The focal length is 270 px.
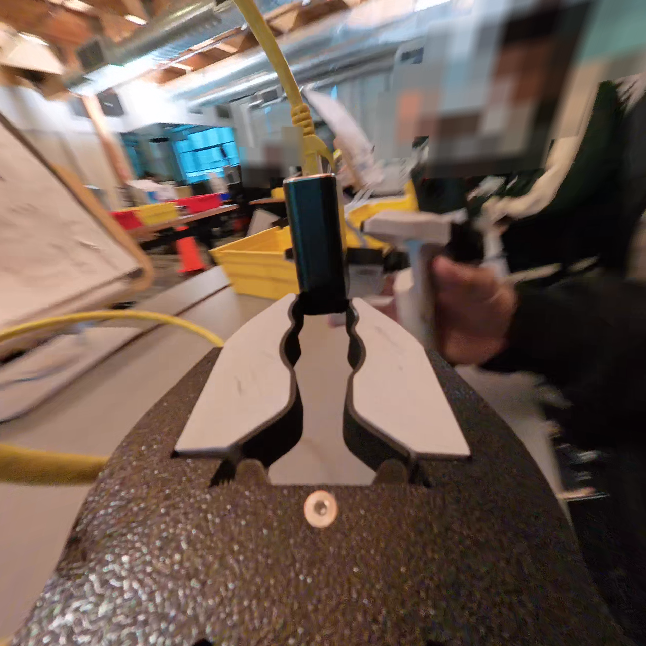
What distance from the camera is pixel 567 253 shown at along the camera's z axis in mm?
803

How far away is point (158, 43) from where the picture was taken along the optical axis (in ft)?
11.66

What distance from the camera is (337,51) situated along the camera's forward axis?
4905 millimetres

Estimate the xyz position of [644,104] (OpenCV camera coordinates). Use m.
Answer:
(1.011, -0.687, 0.854)

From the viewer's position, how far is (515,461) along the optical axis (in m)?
0.06

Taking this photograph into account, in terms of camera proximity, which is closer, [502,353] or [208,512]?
[208,512]

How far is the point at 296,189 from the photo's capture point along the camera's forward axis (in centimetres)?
10.8

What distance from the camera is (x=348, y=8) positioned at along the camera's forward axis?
424.8 centimetres

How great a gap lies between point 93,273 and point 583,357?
599 millimetres

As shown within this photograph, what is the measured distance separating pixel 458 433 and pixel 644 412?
261 millimetres

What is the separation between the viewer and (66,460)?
0.237 ft

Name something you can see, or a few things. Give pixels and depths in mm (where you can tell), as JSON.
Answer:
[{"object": "switch", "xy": [314, 238], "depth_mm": 114}, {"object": "yellow ethernet cord", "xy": [300, 115]}, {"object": "grey table", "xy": [70, 402], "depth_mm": 359}, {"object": "yellow bin", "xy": [255, 265], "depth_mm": 520}]

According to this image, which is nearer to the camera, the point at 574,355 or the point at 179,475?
the point at 179,475

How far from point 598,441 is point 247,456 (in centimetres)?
31.5

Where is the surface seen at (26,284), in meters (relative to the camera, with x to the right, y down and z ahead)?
(-0.381, -0.050, 0.348)

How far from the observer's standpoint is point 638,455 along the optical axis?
21.4cm

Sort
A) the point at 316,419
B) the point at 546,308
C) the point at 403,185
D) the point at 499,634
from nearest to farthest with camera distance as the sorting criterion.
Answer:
the point at 499,634 < the point at 546,308 < the point at 316,419 < the point at 403,185

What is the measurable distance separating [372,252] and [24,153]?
553 millimetres
